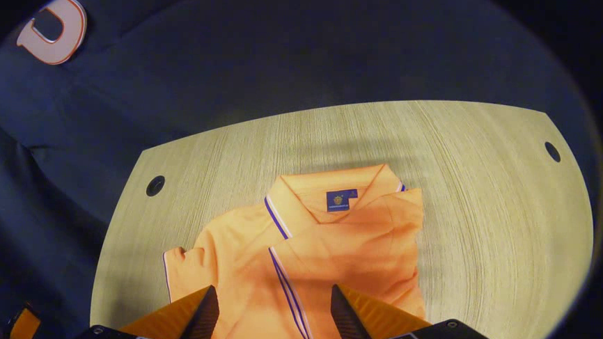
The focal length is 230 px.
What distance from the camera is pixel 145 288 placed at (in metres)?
0.248

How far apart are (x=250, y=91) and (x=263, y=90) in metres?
0.024

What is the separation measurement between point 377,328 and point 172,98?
0.465 metres

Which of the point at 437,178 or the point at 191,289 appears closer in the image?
the point at 191,289

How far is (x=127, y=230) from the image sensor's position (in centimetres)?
34.1

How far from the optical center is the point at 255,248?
264 millimetres

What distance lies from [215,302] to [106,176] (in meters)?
0.605

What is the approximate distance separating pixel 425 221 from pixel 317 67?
0.295 meters

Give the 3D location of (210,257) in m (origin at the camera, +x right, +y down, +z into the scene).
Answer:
(-0.122, 0.135, 0.264)

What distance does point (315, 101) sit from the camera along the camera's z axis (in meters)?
0.406

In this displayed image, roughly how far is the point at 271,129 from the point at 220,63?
17.2 cm

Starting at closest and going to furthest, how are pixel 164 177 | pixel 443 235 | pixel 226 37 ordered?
pixel 443 235 → pixel 226 37 → pixel 164 177

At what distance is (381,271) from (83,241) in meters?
0.944

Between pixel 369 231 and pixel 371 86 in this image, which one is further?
pixel 371 86

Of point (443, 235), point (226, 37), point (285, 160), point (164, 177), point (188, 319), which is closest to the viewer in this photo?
point (188, 319)

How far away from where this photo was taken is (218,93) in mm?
368

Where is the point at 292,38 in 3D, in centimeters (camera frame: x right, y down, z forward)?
(-0.4, -21.7, 27.1)

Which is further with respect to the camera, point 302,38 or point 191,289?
point 302,38

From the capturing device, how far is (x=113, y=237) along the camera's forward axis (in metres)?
0.341

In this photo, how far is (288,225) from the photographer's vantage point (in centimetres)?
27.2

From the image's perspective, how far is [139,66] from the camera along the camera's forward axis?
0.270 metres

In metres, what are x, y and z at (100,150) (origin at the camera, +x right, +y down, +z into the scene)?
(-0.502, -0.082, 0.396)

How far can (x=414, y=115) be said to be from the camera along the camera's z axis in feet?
1.193
